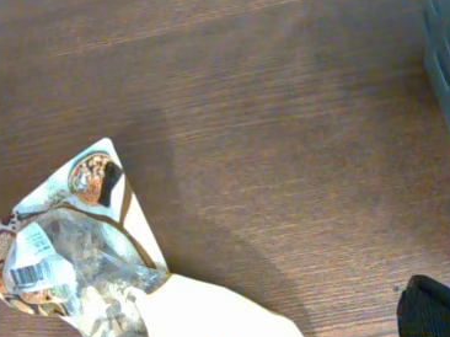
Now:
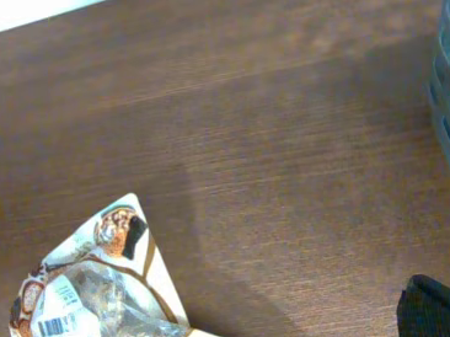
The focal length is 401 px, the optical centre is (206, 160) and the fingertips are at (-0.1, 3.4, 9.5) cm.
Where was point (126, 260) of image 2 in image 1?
[102, 207]
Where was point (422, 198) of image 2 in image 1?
[408, 139]
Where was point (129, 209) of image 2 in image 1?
[104, 155]
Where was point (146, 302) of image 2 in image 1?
[124, 249]
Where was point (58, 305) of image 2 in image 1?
[30, 252]
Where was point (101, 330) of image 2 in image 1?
[77, 277]
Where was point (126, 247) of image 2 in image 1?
[101, 195]
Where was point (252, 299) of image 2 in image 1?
[233, 244]
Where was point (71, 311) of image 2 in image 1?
[44, 258]
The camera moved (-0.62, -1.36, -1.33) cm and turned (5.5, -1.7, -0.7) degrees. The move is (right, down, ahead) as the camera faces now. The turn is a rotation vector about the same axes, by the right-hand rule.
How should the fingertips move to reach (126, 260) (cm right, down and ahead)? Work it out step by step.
In image 1: (102, 207)
Lens distortion: small
Corrected for the turn = (102, 207) rotated by (-5.5, 1.7, 0.7) degrees = (112, 245)
Parallax in y = 245 - 260 = -15 px
Pixels from centre = 245 - 160 = 85 px
Depth = (focal length * move down - pixels from centre * move ahead) / parallax = (401 * (-1.36) - 85 * (-1.33)) / (-15) = (-545.36 - (-113.05)) / (-15) = -432.31 / (-15) = 28.8 cm
Right of the camera = (x - centre x) * depth / focal length = (126 - 206) * 28.8 / 401 = -5.7 cm
Down from the camera = (y - centre y) * depth / focal length = (260 - 160) * 28.8 / 401 = 7.2 cm
From the fingertips = (right, down, depth) - fingertips = (-5.7, 7.2, 28.8) - (-0.1, 3.4, 9.5) = (-5.6, 3.8, 19.3) cm
Between the fingers? no
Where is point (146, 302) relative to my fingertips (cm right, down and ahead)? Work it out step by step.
In image 1: (124, 249)
Lens distortion: small
Corrected for the turn = (124, 249) rotated by (-5.5, 1.7, 0.7) degrees = (133, 289)
Parallax in x = 133 - 146 = -13 px
Pixels from centre = 133 - 206 = -73 px
Depth = (focal length * move right - pixels from centre * move ahead) / parallax = (401 * (-0.62) - (-73) * (-1.33)) / (-13) = (-248.62 - 97.09) / (-13) = -345.71 / (-13) = 26.6 cm
Right of the camera = (x - centre x) * depth / focal length = (146 - 206) * 26.6 / 401 = -4.0 cm
Down from the camera = (y - centre y) * depth / focal length = (302 - 160) * 26.6 / 401 = 9.4 cm
From the fingertips = (right, down, depth) - fingertips = (-4.0, 9.4, 26.6) - (-0.1, 3.4, 9.5) = (-3.9, 6.0, 17.1) cm
Between the fingers? no
